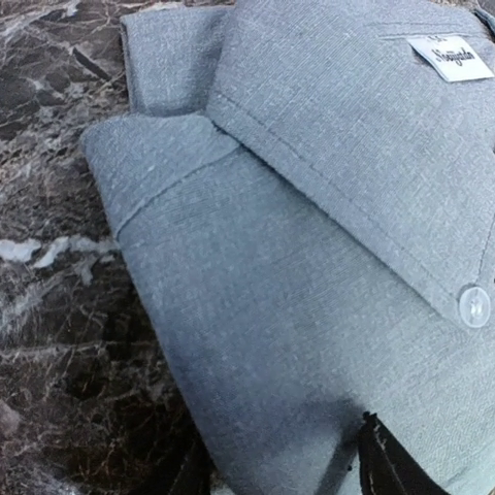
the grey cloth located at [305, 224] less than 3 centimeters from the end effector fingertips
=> No.
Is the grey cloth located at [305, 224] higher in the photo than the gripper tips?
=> Yes.
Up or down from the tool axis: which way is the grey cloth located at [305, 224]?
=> Up.
